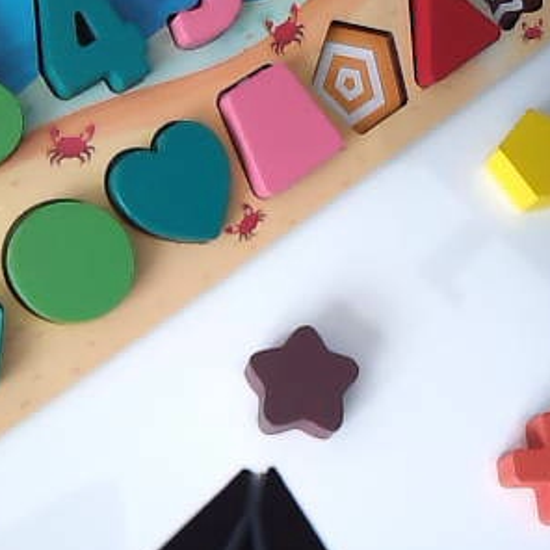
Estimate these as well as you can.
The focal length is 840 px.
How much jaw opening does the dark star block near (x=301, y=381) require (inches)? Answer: roughly 1.3 inches
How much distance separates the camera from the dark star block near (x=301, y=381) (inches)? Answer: About 10.2 inches from the camera.
